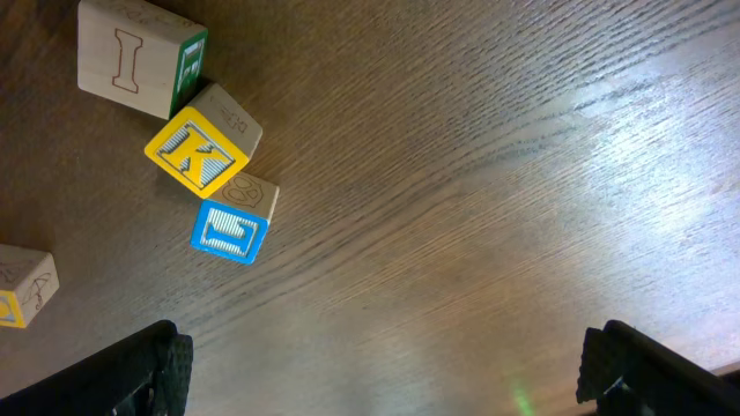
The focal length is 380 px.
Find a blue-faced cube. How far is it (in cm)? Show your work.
Position in the image: (232, 223)
Edge pixels: (221, 255), (248, 175)
Size in the image = √((248 − 221)² + (255 − 175)²) = 84 px
Actual size ≈ 4.0 cm
Depth = focal length × actual size ÷ size in the image = 380 × 4.0 ÷ 84 = 18.1 cm
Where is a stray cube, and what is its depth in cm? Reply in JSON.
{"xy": [140, 44], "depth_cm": 12.2}
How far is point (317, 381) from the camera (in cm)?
30.1
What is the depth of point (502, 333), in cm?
27.4
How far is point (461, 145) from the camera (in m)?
0.18
